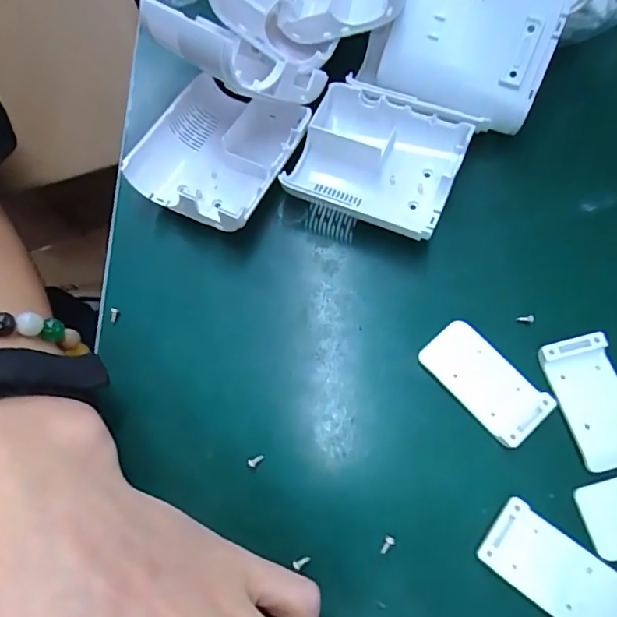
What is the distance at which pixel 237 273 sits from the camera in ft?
0.861

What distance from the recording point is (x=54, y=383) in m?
0.194

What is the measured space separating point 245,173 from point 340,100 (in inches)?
2.58

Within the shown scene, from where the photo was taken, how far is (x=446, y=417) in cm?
22.2

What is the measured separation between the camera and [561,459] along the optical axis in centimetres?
21.2

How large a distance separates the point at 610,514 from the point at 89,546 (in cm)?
19.5

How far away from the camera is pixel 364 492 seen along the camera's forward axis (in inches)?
8.47

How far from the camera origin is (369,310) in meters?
0.244

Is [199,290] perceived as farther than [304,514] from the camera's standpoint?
Yes

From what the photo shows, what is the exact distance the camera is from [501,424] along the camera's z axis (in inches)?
8.60

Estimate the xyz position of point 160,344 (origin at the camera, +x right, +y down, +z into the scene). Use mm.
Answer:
(-72, 18, 247)

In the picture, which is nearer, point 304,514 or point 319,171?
point 304,514

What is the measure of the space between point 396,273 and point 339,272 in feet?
0.093

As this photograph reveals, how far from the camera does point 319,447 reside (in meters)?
0.223

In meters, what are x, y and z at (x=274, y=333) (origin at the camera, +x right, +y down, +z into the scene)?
(-0.016, 0.012, 0.247)

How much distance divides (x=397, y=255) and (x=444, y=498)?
0.114 metres

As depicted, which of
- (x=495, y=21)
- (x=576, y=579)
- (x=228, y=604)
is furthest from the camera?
(x=495, y=21)

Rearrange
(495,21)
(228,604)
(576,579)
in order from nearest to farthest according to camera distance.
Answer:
(228,604), (576,579), (495,21)

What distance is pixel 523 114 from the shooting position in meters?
0.252

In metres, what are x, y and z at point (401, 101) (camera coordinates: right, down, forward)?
(0.048, -0.106, 0.260)

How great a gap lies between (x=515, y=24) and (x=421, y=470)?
0.707 ft

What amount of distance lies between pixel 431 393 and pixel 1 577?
0.555 feet

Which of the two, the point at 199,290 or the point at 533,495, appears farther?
the point at 199,290
